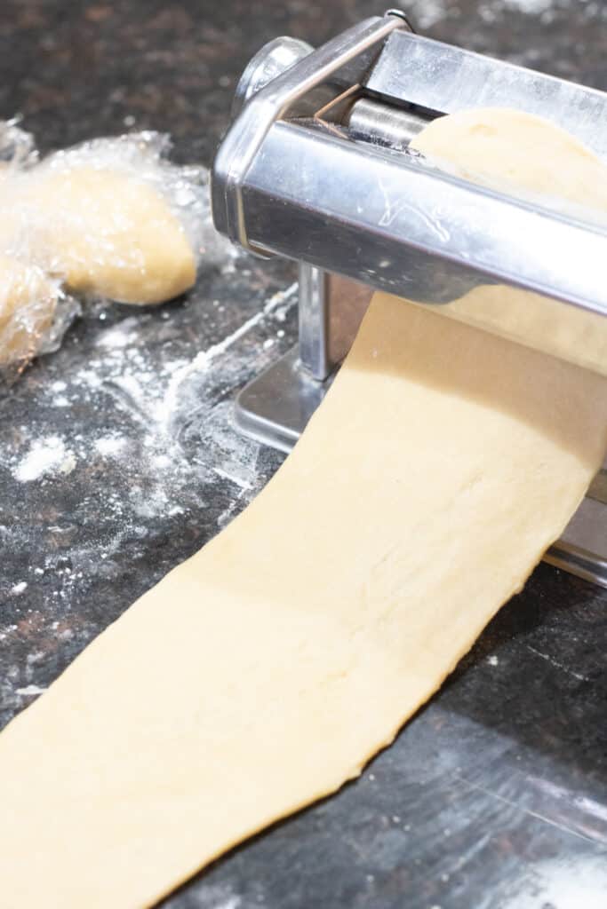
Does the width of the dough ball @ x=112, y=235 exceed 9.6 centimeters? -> no
